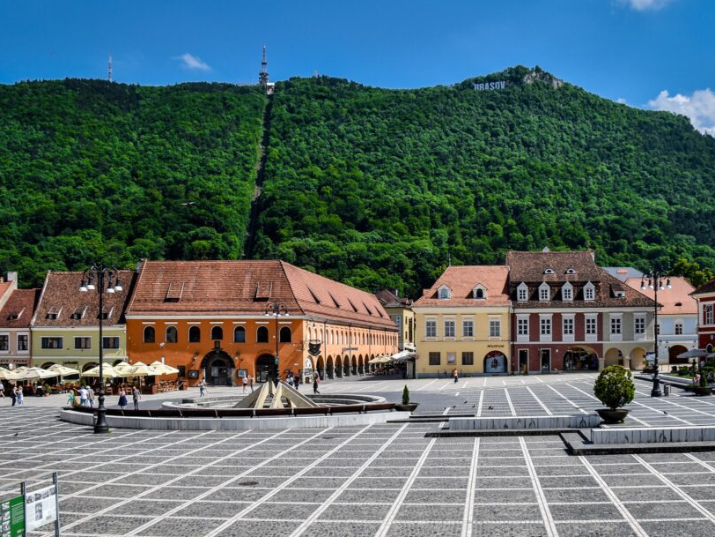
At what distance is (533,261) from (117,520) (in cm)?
5974

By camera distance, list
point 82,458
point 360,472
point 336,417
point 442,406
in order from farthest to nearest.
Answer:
point 442,406, point 336,417, point 82,458, point 360,472

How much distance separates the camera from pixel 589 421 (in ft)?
86.8

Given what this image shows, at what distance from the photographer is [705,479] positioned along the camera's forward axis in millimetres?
17881

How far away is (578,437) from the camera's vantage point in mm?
24345

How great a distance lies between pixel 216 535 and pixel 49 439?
17400 mm

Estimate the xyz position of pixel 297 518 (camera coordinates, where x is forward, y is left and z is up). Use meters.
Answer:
(15.26, 1.15, -4.75)

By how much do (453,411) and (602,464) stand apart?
13779 mm

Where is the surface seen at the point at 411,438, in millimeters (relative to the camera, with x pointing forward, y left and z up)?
(26640, -1799, -5645)

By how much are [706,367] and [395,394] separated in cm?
1786

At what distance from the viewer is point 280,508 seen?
16191 mm

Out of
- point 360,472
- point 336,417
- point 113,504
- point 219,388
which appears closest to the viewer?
point 113,504

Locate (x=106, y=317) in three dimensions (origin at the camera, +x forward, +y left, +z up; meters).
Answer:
(63.79, 19.78, -3.90)

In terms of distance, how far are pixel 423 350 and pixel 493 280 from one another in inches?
346

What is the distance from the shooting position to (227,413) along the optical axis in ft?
104

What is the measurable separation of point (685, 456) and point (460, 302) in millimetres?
47803

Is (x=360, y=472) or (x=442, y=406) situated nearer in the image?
(x=360, y=472)

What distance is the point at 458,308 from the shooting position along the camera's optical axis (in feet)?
225

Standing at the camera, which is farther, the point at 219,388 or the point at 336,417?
the point at 219,388

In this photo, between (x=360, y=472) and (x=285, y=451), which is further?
(x=285, y=451)

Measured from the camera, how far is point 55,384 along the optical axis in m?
63.9

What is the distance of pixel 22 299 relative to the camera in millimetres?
68229

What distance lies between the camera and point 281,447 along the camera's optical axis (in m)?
25.4
